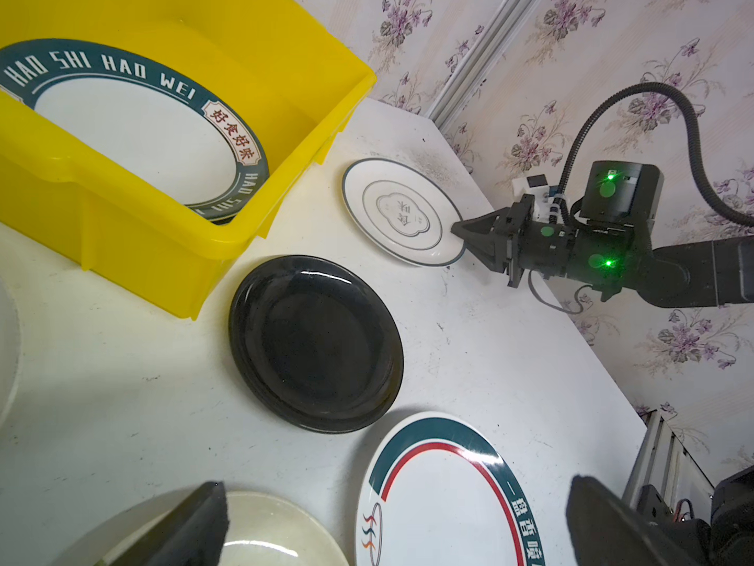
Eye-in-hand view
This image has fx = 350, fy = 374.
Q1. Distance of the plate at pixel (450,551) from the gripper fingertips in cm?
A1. 22.4 cm

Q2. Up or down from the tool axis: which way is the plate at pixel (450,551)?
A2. down

